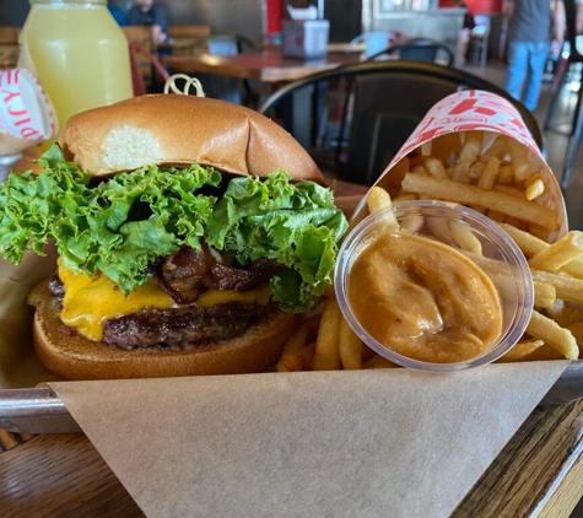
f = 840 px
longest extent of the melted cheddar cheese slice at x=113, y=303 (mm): 87
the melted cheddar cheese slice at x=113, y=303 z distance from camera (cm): 35.0
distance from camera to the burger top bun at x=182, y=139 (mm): 336
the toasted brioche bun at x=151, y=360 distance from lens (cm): 34.3
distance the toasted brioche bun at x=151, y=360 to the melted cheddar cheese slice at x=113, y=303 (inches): 1.2
